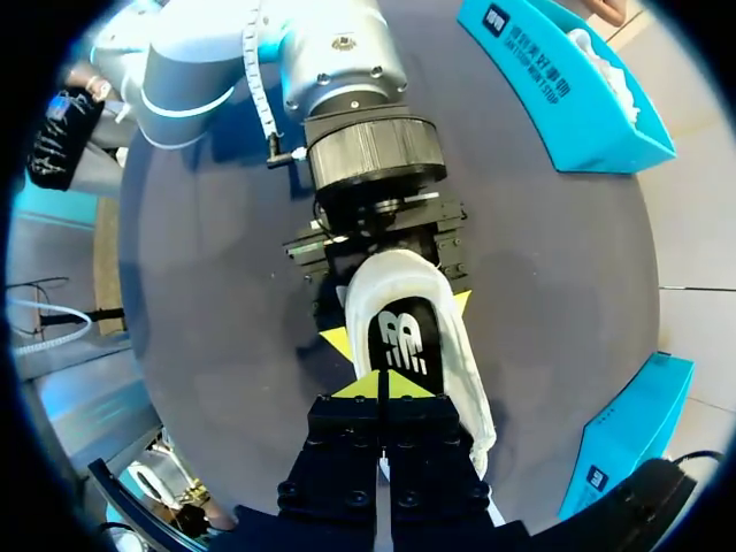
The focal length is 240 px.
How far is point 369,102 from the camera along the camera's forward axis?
0.407ft

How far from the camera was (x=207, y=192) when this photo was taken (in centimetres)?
20.7

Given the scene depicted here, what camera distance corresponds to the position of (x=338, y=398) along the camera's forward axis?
85 mm

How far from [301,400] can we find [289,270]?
132 mm

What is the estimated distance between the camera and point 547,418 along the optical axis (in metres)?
0.241

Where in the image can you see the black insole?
[406, 338]

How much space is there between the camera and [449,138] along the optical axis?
227 millimetres

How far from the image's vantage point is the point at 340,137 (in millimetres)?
85

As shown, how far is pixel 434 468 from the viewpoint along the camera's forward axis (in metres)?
0.055

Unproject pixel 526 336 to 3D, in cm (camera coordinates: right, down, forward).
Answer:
(15.9, 6.0, 23.5)

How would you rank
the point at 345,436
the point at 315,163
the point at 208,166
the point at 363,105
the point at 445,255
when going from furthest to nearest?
the point at 208,166 > the point at 445,255 > the point at 363,105 > the point at 315,163 > the point at 345,436

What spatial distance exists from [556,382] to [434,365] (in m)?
0.205

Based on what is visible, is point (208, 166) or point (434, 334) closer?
point (434, 334)

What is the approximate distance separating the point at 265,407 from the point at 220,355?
0.243ft

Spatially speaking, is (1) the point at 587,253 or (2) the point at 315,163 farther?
(1) the point at 587,253

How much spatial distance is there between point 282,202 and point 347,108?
125 millimetres

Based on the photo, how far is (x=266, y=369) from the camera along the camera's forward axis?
214 mm

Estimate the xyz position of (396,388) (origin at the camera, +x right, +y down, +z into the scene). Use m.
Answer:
(0.005, 0.044, 0.096)
